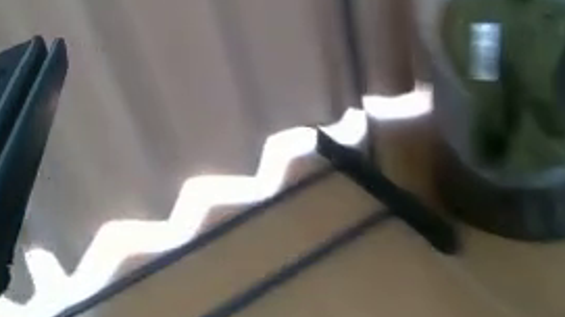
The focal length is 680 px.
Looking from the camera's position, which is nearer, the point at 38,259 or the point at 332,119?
the point at 38,259

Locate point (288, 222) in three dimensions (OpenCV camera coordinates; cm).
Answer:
(1.0, 10.9, 122.0)

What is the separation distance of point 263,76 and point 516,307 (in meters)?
0.568

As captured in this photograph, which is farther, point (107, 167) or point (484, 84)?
point (107, 167)

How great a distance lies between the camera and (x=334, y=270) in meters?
1.120

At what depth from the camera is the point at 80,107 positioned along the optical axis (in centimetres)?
107.3

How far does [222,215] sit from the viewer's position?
1.252 m

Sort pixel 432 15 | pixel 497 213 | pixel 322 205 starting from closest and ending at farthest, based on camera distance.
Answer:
pixel 432 15, pixel 497 213, pixel 322 205

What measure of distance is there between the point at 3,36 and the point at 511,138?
2.302 ft

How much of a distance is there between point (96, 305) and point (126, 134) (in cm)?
28.7

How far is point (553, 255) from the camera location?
106.7 centimetres

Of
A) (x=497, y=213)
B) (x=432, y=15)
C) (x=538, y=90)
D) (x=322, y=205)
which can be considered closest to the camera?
(x=538, y=90)

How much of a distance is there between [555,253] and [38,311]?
2.726 feet

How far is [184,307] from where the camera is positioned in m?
1.116

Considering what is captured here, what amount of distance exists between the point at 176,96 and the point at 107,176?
17.9 cm

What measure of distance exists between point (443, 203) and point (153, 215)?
0.509 meters

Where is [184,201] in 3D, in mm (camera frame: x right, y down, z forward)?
(-182, 77, 1268)

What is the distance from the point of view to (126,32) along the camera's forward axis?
3.462ft

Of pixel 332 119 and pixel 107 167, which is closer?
pixel 107 167

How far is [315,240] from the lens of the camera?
1177 millimetres

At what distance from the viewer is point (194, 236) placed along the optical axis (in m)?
1.229

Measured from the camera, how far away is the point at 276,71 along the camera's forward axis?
4.104 ft

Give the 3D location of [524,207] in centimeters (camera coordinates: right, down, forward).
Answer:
(35.8, 7.0, 103.5)
